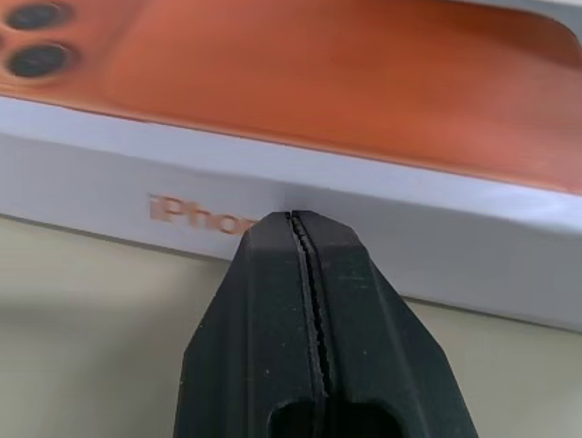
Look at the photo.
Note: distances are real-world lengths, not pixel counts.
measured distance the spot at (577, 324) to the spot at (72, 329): 10 cm
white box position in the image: (3, 170)
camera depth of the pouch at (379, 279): Can't see any pouch
